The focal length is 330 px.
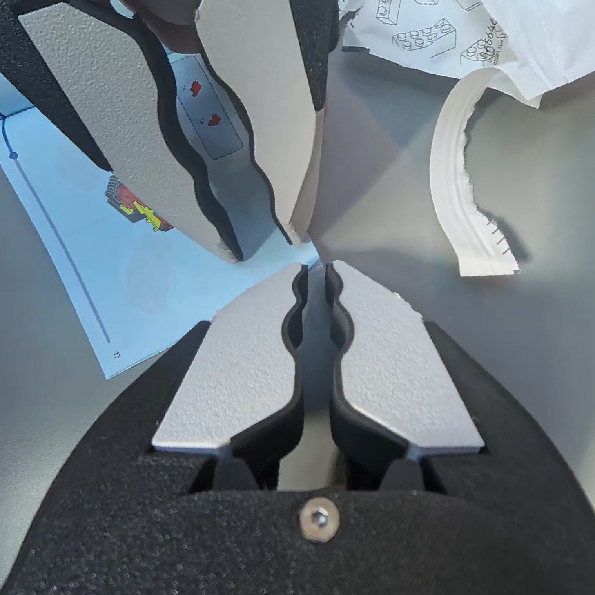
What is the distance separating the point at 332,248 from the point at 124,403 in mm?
106

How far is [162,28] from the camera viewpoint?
0.397ft

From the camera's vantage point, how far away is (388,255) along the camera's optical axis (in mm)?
153

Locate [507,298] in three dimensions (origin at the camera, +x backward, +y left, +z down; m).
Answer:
(-0.149, -0.101, 0.000)

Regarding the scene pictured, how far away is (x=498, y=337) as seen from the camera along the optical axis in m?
0.15

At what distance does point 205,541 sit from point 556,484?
0.06 meters

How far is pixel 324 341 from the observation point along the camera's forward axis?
0.476ft

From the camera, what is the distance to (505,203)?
0.520ft

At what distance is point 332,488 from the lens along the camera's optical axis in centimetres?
13.4

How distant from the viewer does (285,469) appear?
135mm

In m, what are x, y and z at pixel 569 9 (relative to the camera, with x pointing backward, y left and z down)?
(-0.122, -0.110, -0.115)

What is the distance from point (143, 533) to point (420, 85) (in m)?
0.21

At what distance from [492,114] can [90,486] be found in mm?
220

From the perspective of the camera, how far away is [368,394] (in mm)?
73

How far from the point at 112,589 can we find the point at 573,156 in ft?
0.78

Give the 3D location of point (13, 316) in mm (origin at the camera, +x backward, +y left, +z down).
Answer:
(-146, 117, 8)

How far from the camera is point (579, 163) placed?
0.16 m
